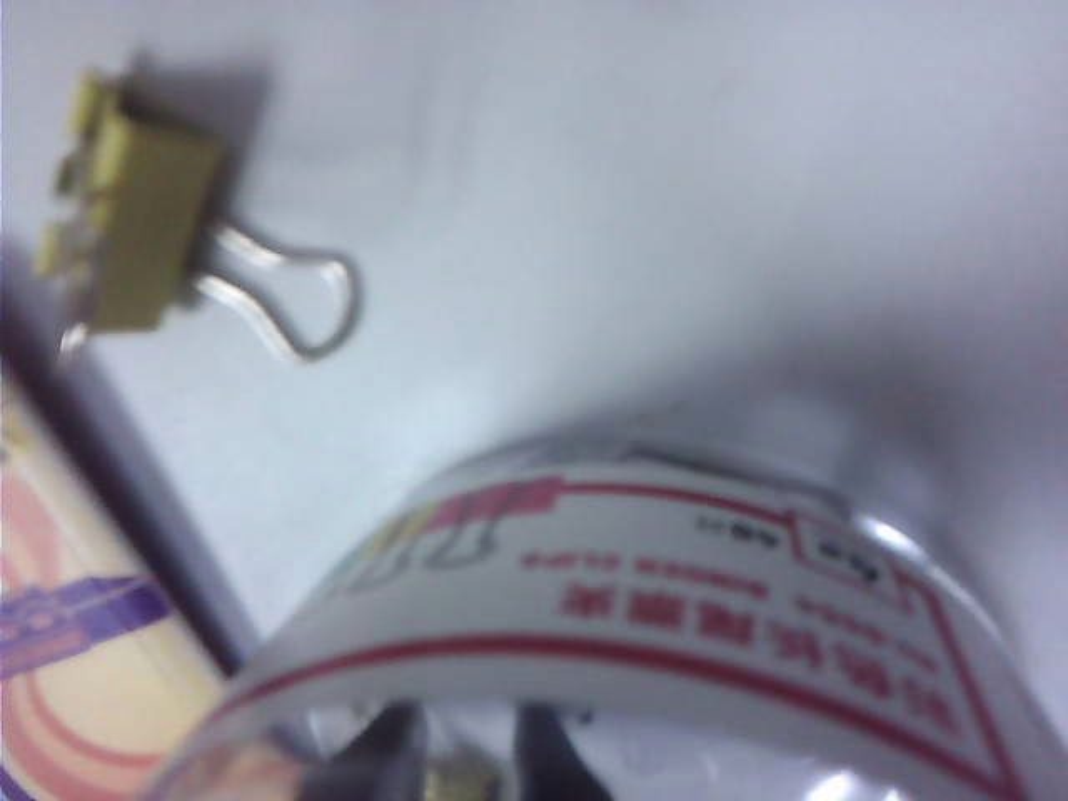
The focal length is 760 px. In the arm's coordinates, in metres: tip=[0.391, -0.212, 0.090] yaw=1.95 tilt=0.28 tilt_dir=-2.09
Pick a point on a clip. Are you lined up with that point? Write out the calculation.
Clip: at (139, 176)
Spot straight below the gripper: (484, 681)
Error right in the image ≈ -0.035 m
Error up in the image ≈ 0.063 m
Image right, in the arm's axes = (cos(yaw), sin(yaw)) = (cos(1.95), sin(1.95)) = (-0.370, 0.929)
Image up, in the arm's axes = (-sin(yaw), cos(yaw)) = (-0.929, -0.370)
Move = error right * image right + error up * image up = -0.035 * (-0.370, 0.929) + 0.063 * (-0.929, -0.370) = (-0.046, -0.056) m
Target = tip + move = (0.391, -0.212) + (-0.046, -0.056) = (0.345, -0.268) m
Length of the move = sqrt((-0.046)^2 + (-0.056)^2) = 0.072 m
Lined up (within 0.02 m)? 0.072 >= 0.02, so no
